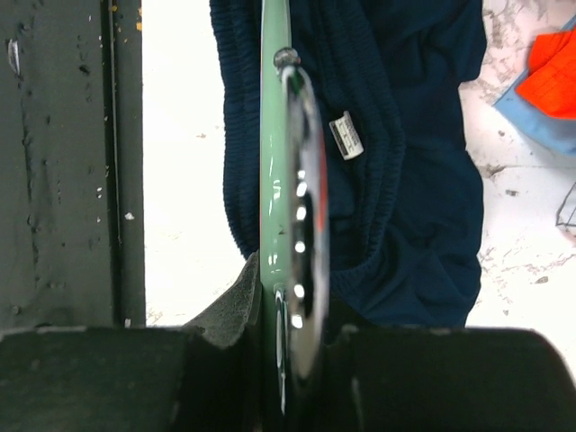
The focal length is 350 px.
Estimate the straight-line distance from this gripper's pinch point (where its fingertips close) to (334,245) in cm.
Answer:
15.1

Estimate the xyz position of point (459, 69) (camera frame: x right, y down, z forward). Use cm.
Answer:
(13.9, -11.8, 28.1)

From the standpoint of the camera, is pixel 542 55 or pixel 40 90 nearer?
pixel 40 90

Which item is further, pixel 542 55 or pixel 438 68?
pixel 542 55

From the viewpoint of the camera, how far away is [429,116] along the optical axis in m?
0.269

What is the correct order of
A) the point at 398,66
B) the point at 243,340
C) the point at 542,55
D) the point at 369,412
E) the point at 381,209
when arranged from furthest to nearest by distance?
the point at 542,55, the point at 398,66, the point at 381,209, the point at 243,340, the point at 369,412

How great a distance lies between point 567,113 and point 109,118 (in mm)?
370

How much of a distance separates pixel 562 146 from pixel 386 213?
0.192 meters

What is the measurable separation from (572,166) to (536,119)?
7.2cm

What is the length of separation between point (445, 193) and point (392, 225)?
5.9 cm

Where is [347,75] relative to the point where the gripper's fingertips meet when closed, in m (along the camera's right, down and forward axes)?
(0.045, -0.119, 0.094)

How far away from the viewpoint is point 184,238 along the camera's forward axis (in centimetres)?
30.4

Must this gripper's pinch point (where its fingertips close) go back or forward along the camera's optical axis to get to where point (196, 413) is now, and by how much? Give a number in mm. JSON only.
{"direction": "back", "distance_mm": 105}

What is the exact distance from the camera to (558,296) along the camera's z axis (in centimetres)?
35.4

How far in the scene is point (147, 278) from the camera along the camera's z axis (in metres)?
0.306

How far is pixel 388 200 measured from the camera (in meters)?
0.237

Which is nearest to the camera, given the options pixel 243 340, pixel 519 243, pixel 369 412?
pixel 369 412

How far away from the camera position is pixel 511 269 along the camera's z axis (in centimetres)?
34.3

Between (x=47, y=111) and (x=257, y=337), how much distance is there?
0.283 m

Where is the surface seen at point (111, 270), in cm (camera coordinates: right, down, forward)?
(-15.1, 4.6, 30.1)

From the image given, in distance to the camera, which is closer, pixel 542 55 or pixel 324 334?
pixel 324 334

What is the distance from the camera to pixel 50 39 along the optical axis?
266 mm

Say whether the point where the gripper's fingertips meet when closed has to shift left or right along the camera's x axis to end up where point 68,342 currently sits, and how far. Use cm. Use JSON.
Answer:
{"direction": "left", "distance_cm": 1.9}

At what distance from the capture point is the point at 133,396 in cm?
3.1

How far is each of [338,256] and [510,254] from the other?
18.3 cm

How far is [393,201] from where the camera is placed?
236mm

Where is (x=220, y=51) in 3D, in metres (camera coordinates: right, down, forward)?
(-0.045, -0.112, 0.238)
